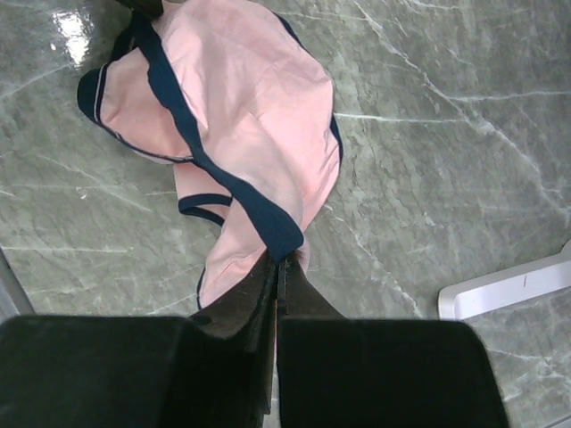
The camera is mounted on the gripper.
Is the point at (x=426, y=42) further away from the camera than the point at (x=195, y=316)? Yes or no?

yes

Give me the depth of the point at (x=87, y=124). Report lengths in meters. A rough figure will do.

0.27 metres

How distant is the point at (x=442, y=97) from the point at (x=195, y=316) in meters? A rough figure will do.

0.32 metres

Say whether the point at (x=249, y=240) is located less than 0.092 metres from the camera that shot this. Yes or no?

no

